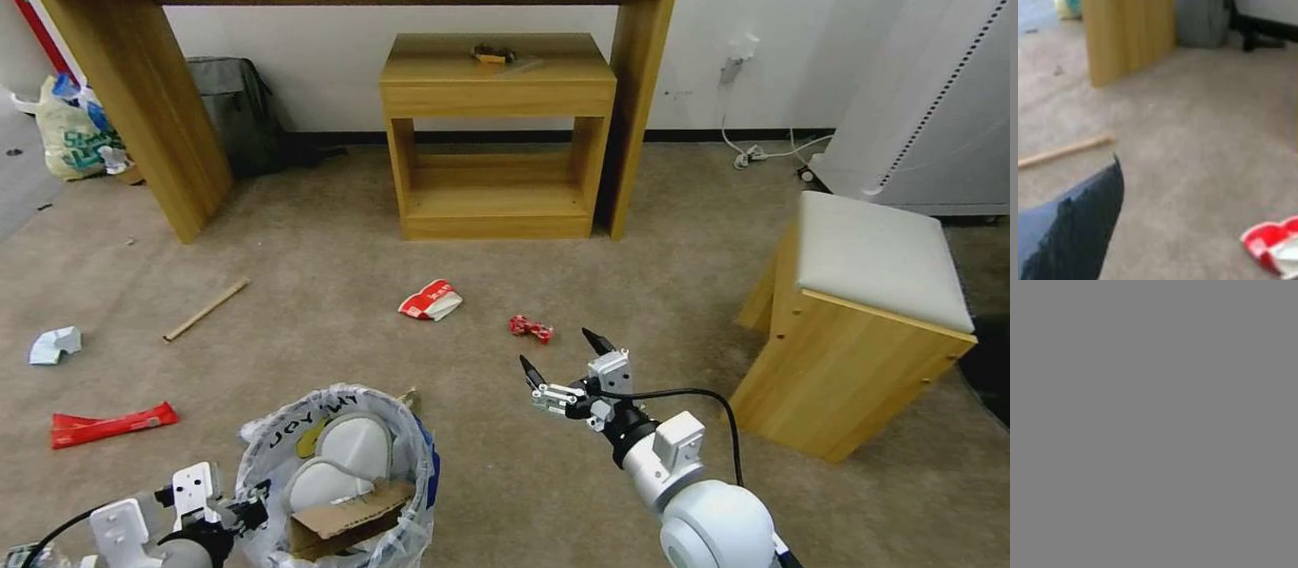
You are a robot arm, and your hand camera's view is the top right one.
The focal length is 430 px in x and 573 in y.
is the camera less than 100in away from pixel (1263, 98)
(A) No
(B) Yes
(B) Yes

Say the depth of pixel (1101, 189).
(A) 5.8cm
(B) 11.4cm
(B) 11.4cm

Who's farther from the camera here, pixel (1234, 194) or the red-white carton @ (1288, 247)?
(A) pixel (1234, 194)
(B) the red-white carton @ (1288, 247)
(A) pixel (1234, 194)

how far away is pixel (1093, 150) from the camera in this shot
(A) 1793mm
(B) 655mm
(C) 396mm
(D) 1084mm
(D) 1084mm

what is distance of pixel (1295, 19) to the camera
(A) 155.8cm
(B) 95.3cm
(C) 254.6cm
(A) 155.8cm

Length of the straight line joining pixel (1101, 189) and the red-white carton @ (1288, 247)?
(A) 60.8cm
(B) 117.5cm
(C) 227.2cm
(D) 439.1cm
(A) 60.8cm

